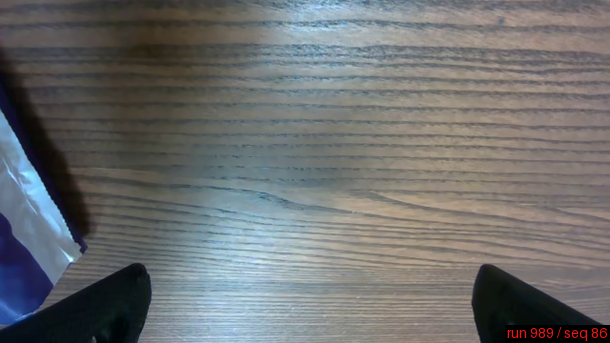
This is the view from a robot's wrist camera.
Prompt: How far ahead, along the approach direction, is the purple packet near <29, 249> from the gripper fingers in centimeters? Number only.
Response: 2.5

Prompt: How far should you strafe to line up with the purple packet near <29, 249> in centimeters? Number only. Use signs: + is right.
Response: -11.0

